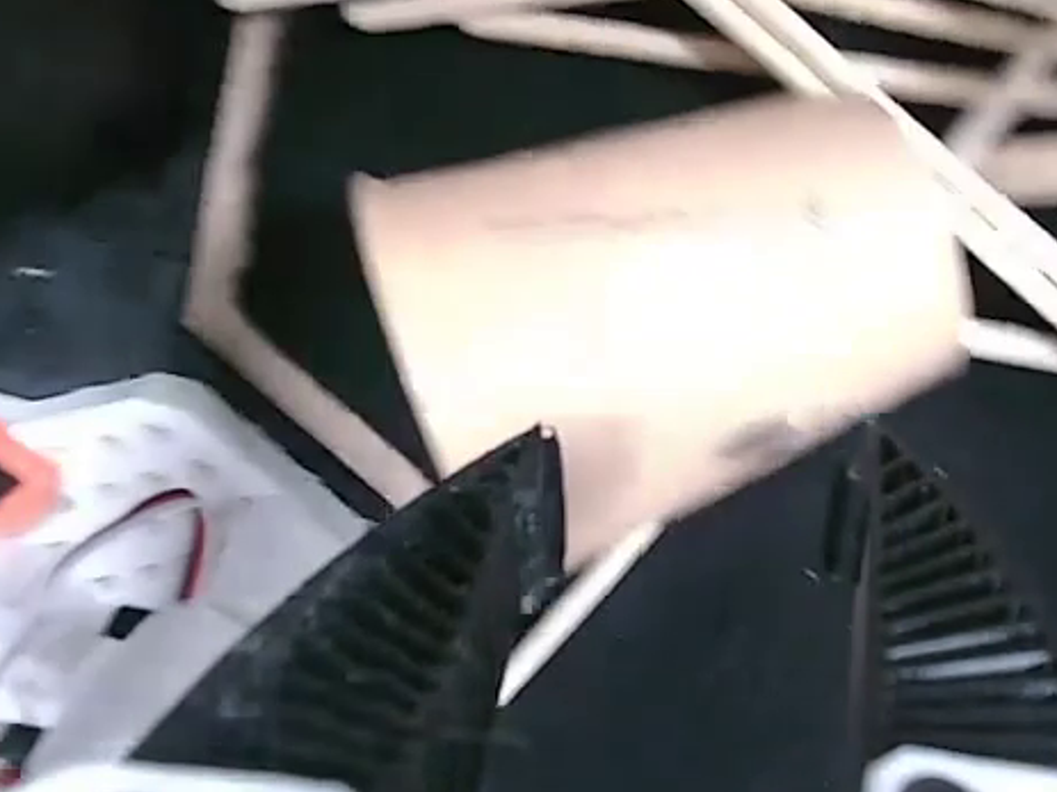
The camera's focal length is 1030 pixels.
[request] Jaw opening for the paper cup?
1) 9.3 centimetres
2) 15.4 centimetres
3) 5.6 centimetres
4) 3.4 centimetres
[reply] 1)
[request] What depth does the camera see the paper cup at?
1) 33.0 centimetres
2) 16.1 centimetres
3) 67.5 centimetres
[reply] 2)
